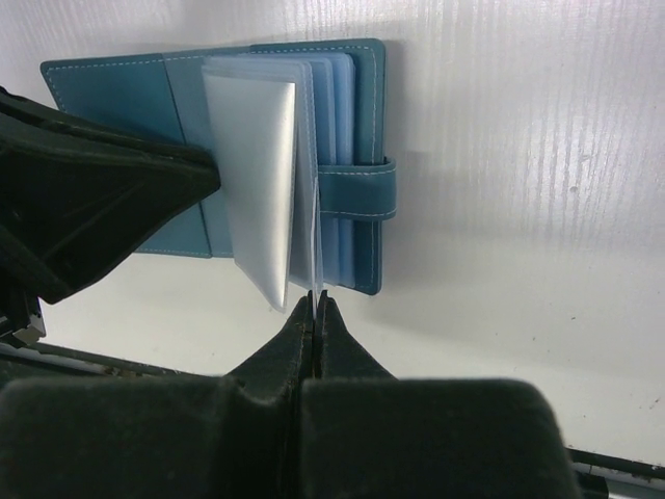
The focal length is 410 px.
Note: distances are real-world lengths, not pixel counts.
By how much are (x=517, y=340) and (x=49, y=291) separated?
0.21m

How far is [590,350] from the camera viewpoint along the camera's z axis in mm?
190

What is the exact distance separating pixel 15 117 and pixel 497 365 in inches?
9.19

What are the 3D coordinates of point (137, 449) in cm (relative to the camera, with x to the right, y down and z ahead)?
(-1.5, 1.5, 3.1)

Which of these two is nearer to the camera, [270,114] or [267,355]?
[267,355]

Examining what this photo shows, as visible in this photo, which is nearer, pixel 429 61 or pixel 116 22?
pixel 429 61

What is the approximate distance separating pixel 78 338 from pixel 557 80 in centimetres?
35.2

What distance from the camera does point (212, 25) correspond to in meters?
0.17

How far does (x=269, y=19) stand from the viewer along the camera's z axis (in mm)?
164

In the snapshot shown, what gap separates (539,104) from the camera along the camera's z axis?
0.491ft

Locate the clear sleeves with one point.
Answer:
(255, 156)

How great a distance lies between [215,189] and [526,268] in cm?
14.9

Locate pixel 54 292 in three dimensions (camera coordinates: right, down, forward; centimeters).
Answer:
(-11.1, 1.6, 16.0)

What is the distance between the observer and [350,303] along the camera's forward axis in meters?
0.22

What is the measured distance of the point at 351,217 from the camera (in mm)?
164

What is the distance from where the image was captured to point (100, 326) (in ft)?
0.98

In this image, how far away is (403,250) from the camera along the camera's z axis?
19.5 centimetres

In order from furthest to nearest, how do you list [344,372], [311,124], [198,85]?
[198,85] → [311,124] → [344,372]
